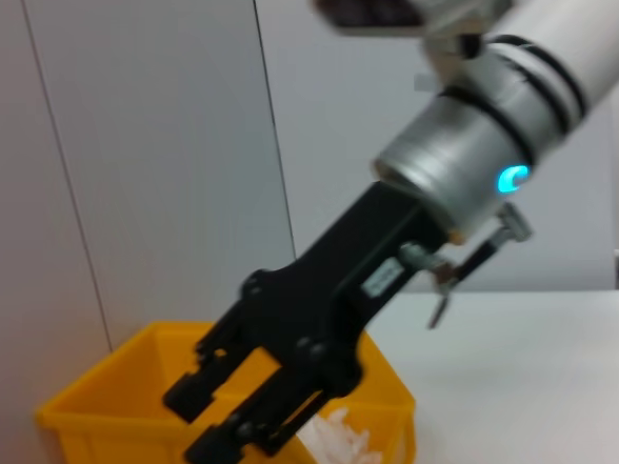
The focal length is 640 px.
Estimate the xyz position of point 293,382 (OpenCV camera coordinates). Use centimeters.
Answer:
(-0.7, 6.3, 26.7)

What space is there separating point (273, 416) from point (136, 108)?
0.35 m

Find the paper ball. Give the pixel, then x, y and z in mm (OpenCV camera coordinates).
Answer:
[339,454], at (21, 153, 442)

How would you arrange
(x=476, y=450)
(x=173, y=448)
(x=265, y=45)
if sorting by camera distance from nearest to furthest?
(x=173, y=448), (x=476, y=450), (x=265, y=45)

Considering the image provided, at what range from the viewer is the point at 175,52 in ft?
1.98

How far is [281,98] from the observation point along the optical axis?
818mm

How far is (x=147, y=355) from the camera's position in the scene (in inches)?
20.28

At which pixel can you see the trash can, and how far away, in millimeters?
[92,422], 399 millimeters

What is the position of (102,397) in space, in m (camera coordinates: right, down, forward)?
(-0.148, 0.118, 0.461)

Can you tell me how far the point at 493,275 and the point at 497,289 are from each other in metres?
0.02

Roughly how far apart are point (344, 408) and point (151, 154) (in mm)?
269

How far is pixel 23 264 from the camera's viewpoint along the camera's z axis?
41.3 cm

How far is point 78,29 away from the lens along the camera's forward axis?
0.48m

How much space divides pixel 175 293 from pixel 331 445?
213 millimetres

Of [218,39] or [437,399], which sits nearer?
[437,399]

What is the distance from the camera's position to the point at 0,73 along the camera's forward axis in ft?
1.32

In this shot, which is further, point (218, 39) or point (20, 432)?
point (218, 39)

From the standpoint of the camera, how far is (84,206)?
1.543ft

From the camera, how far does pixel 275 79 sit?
2.665 feet
